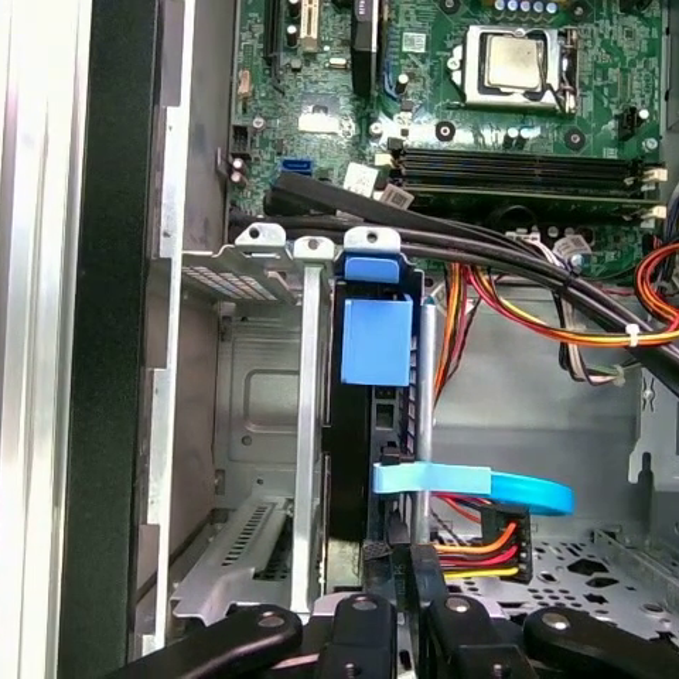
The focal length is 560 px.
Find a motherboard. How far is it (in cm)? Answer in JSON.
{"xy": [508, 113], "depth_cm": 31.9}
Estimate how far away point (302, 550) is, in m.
0.173
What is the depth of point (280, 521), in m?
0.275
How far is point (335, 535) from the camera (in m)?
0.174
